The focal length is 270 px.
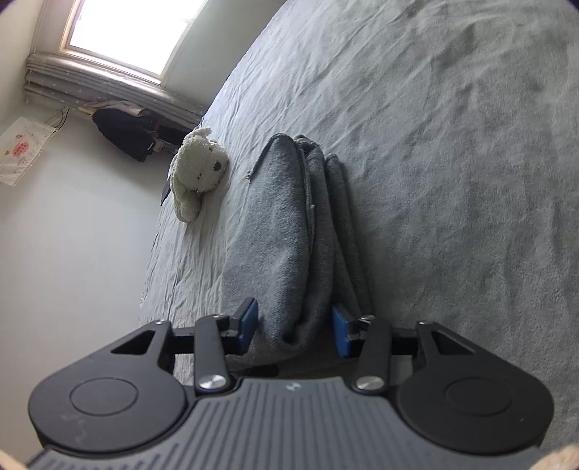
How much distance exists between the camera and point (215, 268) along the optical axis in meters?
0.435

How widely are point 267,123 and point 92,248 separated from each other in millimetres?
1985

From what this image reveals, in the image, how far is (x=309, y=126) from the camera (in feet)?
1.046

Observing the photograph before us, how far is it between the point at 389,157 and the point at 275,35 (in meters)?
0.841

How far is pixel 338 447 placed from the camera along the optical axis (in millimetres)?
38

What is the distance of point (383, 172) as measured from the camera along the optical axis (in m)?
0.195

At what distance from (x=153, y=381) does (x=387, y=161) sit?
0.670 feet

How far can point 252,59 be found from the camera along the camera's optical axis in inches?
34.90

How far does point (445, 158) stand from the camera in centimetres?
15.0

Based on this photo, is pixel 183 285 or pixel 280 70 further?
pixel 183 285

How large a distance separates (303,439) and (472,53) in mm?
258

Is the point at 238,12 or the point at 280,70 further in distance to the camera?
the point at 238,12

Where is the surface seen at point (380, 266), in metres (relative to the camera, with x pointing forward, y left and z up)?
(0.171, -0.059, -0.019)

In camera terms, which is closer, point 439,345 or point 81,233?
point 439,345

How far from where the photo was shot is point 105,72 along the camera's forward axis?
1724mm

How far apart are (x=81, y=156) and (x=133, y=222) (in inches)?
35.99

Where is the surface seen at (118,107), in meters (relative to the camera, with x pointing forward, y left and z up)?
(1.967, 1.666, 1.269)

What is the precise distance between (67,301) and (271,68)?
77.00 inches

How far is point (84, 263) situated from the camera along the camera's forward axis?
1602 mm

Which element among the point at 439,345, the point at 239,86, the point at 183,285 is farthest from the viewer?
the point at 239,86

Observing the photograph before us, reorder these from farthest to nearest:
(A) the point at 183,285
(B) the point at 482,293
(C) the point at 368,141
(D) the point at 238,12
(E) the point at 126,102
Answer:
(E) the point at 126,102 → (D) the point at 238,12 → (A) the point at 183,285 → (C) the point at 368,141 → (B) the point at 482,293

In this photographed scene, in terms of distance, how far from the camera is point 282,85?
46.3 cm

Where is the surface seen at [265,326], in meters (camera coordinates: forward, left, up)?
(0.130, 0.013, -0.044)
